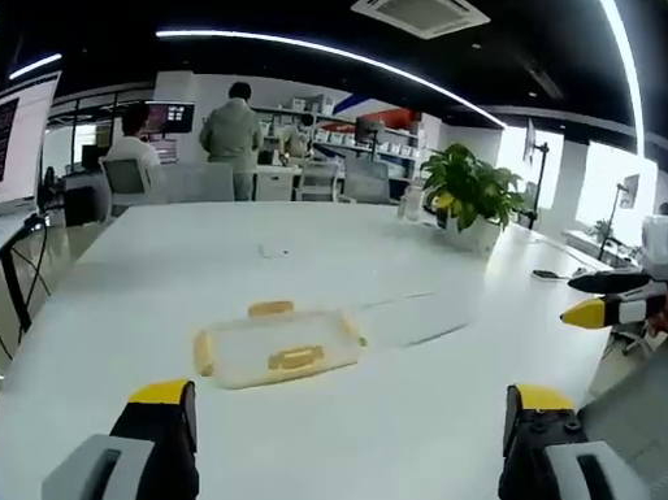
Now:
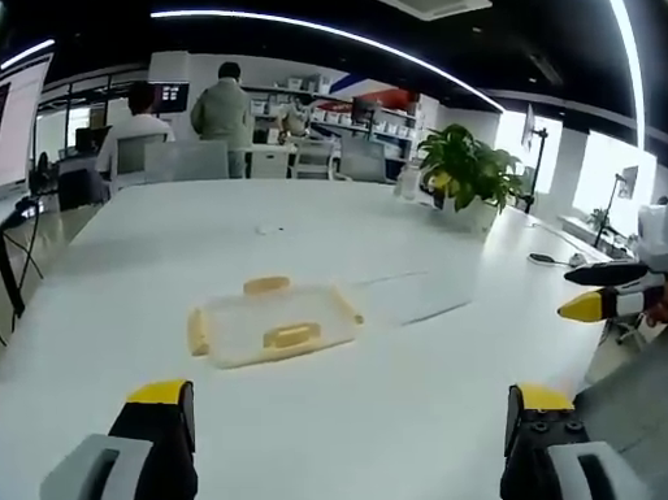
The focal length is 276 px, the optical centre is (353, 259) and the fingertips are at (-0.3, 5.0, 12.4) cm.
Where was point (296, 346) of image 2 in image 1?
[301, 368]
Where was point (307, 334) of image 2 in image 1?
[311, 357]
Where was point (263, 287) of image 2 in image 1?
[267, 311]
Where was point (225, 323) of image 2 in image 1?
[230, 345]
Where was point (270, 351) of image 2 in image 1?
[275, 373]
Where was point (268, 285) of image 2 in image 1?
[272, 308]
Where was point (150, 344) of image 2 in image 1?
[155, 363]
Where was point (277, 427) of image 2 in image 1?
[281, 446]
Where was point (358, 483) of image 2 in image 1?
[359, 498]
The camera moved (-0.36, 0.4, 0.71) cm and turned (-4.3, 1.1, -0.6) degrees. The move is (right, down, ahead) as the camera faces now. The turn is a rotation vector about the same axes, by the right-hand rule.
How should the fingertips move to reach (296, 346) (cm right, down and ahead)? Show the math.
Match in image 1: (301, 368)
Lens distortion: small
With the camera's turn undone = (301, 368) rotated by (4.3, -1.1, 0.6) degrees = (296, 345)
Disparity in y = 345 - 346 = -1 px, too small to triangulate
Estimated depth: about 26.7 cm
Right of the camera: about -5.8 cm
Down from the camera: about 8.9 cm
From the fingertips = (right, down, depth) - fingertips = (-5.8, 8.9, 26.7) - (-0.3, 5.0, 12.4) = (-5.5, 3.9, 14.3) cm
Between the fingers? no
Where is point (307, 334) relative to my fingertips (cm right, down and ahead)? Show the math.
Match in image 1: (311, 357)
Lens distortion: small
With the camera's turn undone = (311, 357) rotated by (4.3, -1.1, 0.6) degrees = (306, 334)
Disparity in x = 306 - 307 = -1 px, too small to triangulate
Estimated depth: about 27.2 cm
Right of the camera: about -4.7 cm
Down from the camera: about 7.7 cm
From the fingertips = (right, down, depth) - fingertips = (-4.7, 7.7, 27.2) - (-0.3, 5.0, 12.4) = (-4.4, 2.7, 14.8) cm
Between the fingers? no
